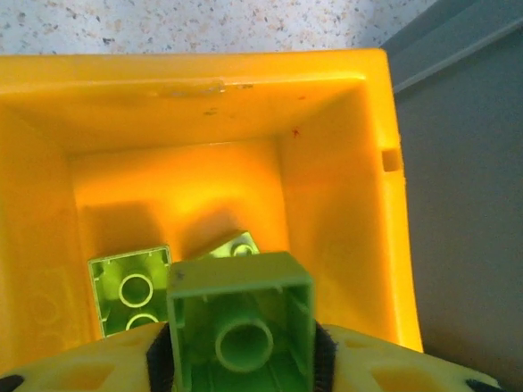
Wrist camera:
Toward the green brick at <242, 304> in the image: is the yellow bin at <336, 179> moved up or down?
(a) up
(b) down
(b) down
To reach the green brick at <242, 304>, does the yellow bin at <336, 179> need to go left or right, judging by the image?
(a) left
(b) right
(a) left
